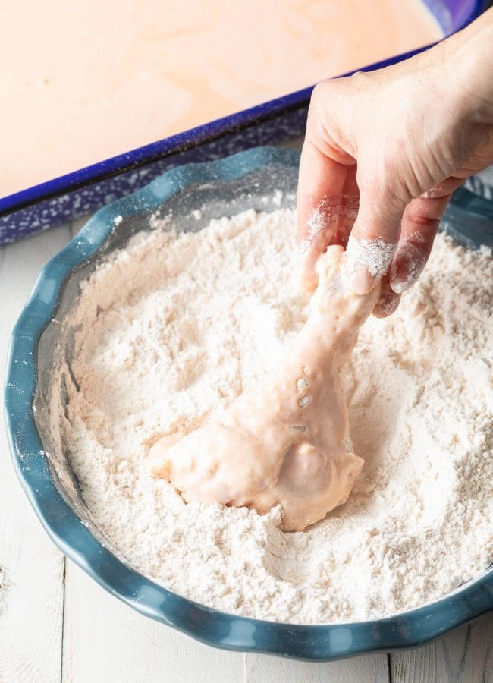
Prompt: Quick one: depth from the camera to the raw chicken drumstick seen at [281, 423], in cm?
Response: It's about 52.5 centimetres away.

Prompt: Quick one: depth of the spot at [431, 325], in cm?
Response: It's about 57.6 centimetres away.

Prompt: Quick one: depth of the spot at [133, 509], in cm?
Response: It's about 51.8 centimetres away.

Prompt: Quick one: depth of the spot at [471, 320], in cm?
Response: It's about 57.6 centimetres away.

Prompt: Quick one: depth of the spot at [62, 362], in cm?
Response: It's about 56.1 centimetres away.

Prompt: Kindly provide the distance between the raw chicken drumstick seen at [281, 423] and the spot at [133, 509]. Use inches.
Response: Around 2.8 inches.

